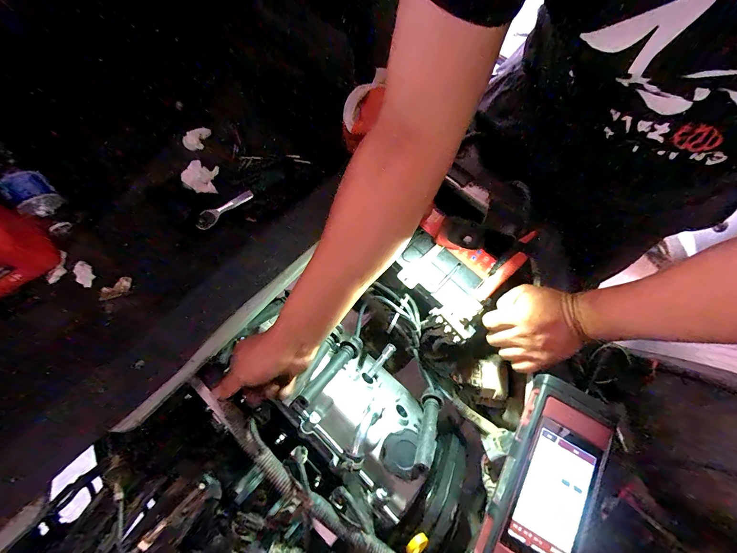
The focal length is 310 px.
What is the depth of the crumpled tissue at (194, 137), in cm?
66.4
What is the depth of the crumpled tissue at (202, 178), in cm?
61.8
